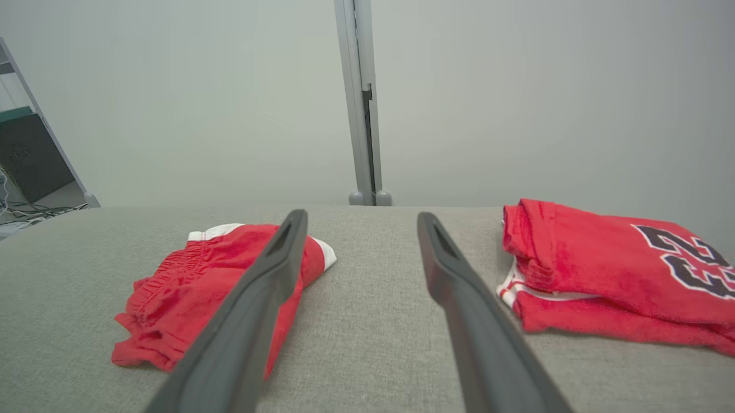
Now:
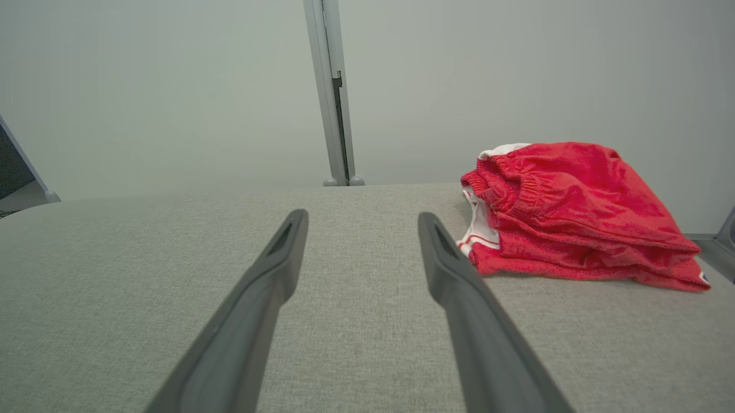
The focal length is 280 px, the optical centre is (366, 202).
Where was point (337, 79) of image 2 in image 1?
[368, 92]
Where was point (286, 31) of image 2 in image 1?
[317, 43]
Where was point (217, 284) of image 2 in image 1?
hidden
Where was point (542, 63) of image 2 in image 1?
[591, 76]
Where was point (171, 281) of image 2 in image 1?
hidden
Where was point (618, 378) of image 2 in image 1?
out of view
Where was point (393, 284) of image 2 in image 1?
[423, 334]
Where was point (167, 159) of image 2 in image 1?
[197, 166]
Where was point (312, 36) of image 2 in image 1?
[343, 48]
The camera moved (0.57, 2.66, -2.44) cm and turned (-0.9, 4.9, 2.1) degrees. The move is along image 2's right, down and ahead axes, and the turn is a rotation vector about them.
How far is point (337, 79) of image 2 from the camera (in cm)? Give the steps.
In image 1: (368, 92)
Lens distortion: small
Corrected for the turn = (368, 92) rotated by (0.9, -4.9, -2.1) degrees = (340, 87)
Disparity in y = 87 - 79 = 8 px, too small to triangulate
Estimated depth ≈ 62.3 cm
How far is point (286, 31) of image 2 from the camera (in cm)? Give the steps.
In image 1: (317, 43)
Lens distortion: small
Corrected for the turn = (317, 43) rotated by (0.9, -4.9, -2.1) degrees = (285, 36)
Disparity in y = 36 - 31 = 5 px, too small to triangulate
Estimated depth ≈ 57.8 cm
